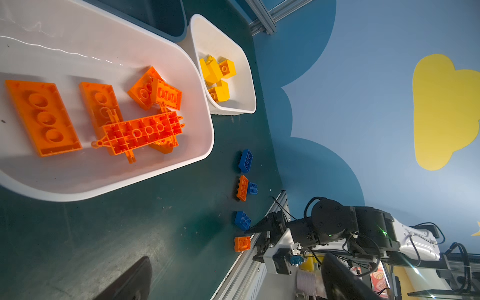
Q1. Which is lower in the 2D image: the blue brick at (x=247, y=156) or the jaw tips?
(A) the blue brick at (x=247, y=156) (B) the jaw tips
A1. (B) the jaw tips

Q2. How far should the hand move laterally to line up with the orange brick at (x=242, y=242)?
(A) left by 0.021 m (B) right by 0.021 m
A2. (B) right by 0.021 m

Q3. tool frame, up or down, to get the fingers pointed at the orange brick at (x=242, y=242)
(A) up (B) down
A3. (B) down

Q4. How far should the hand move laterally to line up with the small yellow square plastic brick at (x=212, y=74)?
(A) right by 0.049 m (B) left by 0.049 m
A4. (B) left by 0.049 m

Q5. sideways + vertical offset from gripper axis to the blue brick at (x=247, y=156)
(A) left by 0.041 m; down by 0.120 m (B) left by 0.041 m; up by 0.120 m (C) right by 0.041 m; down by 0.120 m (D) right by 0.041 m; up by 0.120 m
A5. (C) right by 0.041 m; down by 0.120 m

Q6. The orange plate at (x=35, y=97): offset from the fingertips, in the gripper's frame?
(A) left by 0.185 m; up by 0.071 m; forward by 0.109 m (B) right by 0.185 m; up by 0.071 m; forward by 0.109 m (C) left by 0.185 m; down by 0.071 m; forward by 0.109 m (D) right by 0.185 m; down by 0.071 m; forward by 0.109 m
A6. (A) left by 0.185 m; up by 0.071 m; forward by 0.109 m

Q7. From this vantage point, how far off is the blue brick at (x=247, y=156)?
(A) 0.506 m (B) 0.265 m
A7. (A) 0.506 m

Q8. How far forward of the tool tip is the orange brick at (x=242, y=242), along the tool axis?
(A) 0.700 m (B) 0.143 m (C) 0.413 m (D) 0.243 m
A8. (D) 0.243 m

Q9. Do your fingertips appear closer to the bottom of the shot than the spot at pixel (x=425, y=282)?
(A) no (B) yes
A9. (A) no

